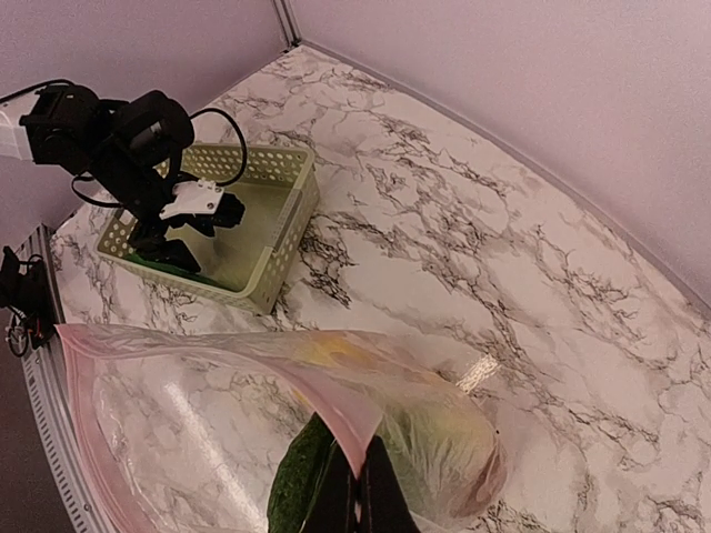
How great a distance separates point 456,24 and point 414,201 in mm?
264

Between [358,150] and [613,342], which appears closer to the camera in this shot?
[613,342]

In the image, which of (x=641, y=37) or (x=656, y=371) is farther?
(x=656, y=371)

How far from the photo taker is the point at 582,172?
443 mm

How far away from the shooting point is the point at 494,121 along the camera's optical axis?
0.524 meters

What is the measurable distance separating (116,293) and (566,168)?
69.8 centimetres

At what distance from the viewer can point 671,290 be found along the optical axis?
368 millimetres

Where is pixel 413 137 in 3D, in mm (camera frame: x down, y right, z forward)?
(-193, 103, 559)

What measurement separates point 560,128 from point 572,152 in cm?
3.8

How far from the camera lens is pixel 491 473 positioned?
312mm

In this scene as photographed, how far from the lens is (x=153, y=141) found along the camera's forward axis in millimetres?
339

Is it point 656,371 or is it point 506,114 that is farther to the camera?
point 506,114

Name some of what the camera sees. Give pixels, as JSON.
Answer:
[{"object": "zipper", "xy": [334, 415]}, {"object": "dark green cucumber", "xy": [293, 489]}]

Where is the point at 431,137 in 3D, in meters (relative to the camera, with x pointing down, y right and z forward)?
(-0.192, 0.129, 0.552)

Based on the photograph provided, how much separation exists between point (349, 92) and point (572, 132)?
38.8cm

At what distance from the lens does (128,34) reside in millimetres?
573

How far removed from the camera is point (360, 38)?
637mm

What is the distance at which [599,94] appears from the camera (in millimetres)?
346
